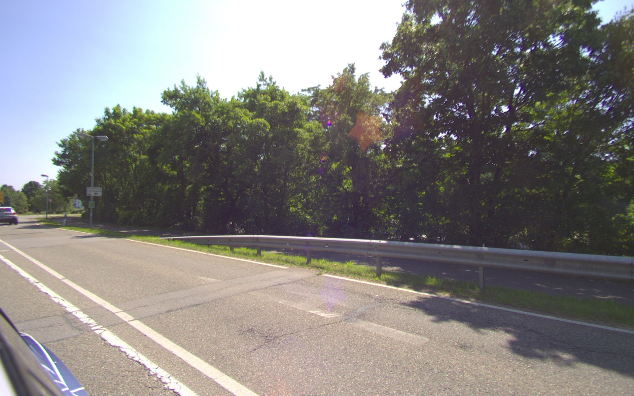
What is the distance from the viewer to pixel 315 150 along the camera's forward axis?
15913 millimetres

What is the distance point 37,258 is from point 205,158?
43.0 feet

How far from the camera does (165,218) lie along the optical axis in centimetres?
2607

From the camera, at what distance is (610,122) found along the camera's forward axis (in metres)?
7.44

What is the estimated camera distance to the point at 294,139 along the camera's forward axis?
56.3 ft

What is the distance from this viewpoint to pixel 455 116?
409 inches

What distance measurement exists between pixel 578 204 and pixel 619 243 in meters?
1.42

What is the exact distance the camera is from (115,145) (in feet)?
92.6

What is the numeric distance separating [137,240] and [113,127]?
2072cm

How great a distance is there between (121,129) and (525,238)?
100 ft

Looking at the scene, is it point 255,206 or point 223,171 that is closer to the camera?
point 255,206

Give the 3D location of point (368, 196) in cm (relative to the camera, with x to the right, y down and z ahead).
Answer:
(237, -3, 1383)

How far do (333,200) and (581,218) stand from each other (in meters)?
8.81

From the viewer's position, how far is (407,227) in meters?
12.5

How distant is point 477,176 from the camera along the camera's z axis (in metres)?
11.1

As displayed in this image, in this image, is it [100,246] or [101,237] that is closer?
[100,246]

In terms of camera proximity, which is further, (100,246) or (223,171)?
(223,171)

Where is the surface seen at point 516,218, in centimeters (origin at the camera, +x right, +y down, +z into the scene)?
(623, 66, 1006)

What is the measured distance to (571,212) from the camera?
8.76 metres

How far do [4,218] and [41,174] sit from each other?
85.2 feet

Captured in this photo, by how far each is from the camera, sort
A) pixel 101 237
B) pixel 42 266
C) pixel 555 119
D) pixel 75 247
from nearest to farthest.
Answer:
pixel 42 266 → pixel 75 247 → pixel 555 119 → pixel 101 237

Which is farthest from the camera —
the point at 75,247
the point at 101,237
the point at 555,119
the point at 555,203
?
the point at 101,237

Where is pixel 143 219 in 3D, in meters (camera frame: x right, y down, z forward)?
(-14.76, 1.94, 28.89)
